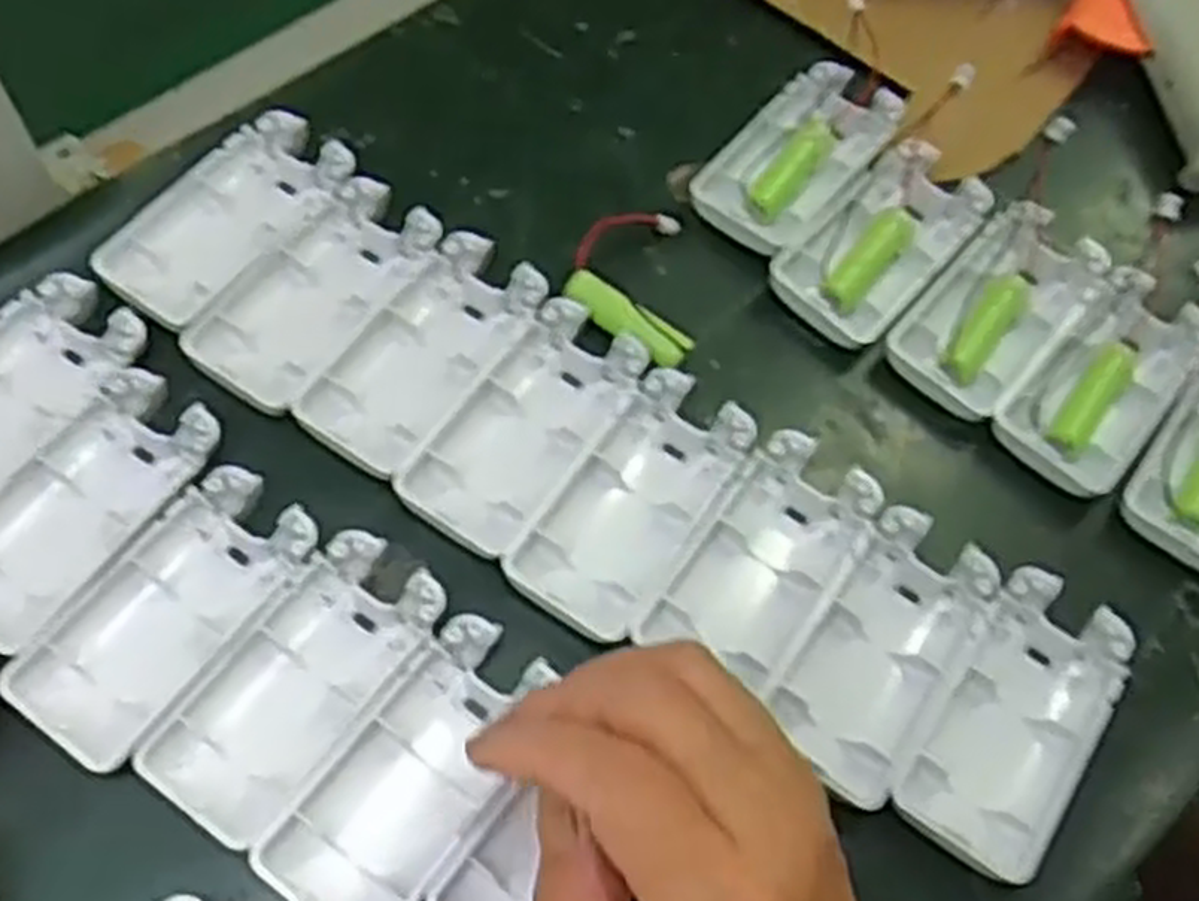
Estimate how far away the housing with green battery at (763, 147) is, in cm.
46.2
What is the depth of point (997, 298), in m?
0.424
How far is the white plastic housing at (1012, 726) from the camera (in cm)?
36.4
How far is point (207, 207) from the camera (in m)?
0.423
